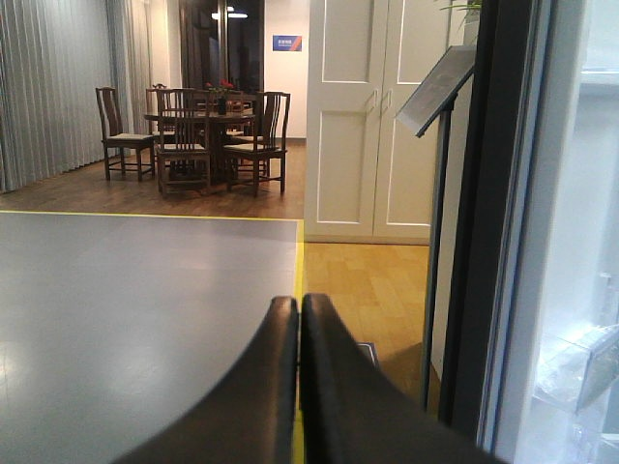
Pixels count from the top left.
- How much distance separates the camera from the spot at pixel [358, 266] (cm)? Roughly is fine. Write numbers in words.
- three hundred nine centimetres
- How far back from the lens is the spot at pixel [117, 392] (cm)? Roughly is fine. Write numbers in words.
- one hundred fifty-five centimetres
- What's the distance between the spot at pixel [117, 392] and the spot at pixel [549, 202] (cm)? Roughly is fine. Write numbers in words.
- one hundred forty-six centimetres
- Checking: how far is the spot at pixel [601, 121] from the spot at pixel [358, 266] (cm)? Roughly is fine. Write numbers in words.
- two hundred fifty-two centimetres
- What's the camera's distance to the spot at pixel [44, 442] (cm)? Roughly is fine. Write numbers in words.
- one hundred thirty-four centimetres
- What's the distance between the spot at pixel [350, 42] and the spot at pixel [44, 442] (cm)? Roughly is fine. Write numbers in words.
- two hundred eighty-two centimetres
